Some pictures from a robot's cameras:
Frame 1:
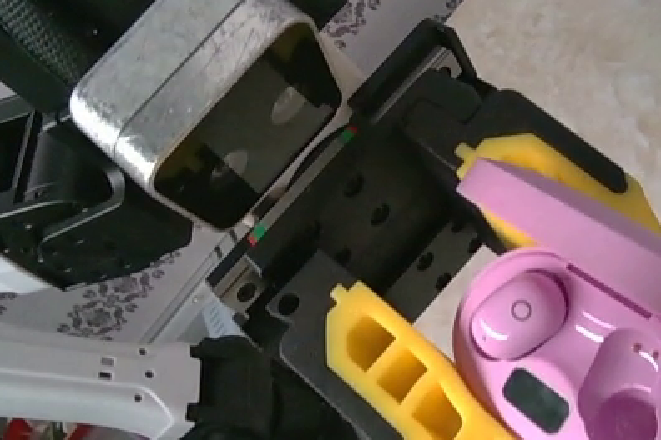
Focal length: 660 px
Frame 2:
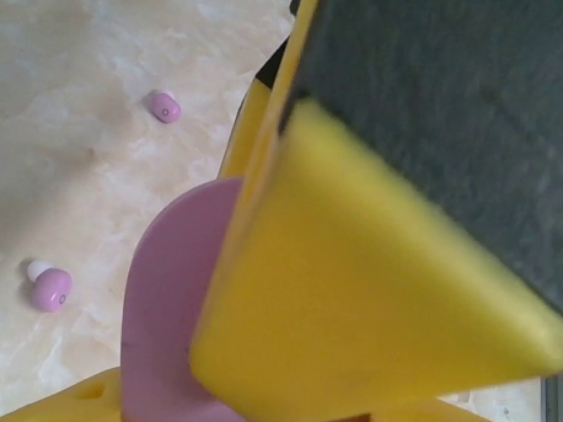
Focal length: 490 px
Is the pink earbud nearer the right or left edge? left
